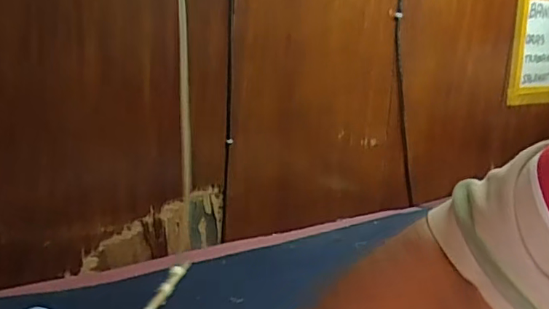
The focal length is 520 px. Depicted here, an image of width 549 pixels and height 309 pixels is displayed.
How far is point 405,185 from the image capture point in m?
1.368

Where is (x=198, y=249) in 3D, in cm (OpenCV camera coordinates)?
(-13.8, 17.2, 95.4)

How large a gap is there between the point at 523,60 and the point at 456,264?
127.4cm

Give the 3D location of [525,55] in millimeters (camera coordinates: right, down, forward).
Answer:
(675, -268, 1414)

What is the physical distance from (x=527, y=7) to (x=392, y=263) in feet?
4.284

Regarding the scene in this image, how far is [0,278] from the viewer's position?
76.2 centimetres

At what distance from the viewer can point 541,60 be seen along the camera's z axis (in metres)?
1.447

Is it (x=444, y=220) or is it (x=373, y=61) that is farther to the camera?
(x=373, y=61)

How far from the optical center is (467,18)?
4.215 feet

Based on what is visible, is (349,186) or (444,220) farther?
(349,186)

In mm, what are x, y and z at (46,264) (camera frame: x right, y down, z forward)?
(-349, 168, 803)

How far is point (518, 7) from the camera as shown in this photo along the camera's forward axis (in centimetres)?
137.4

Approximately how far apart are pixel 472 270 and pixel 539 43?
1.327 m

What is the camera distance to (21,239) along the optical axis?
78.2 centimetres

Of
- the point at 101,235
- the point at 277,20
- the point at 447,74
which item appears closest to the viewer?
the point at 101,235

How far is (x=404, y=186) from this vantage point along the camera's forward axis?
136.7 cm

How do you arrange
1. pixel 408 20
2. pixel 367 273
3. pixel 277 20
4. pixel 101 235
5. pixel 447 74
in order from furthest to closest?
1. pixel 447 74
2. pixel 408 20
3. pixel 277 20
4. pixel 101 235
5. pixel 367 273

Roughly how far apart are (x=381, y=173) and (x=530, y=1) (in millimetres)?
613

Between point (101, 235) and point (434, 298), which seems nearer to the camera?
point (434, 298)

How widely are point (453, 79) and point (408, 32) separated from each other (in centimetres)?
23.7

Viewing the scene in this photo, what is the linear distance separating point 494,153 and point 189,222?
95.5cm

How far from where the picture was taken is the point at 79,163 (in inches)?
35.61

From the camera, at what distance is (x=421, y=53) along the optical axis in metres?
1.221
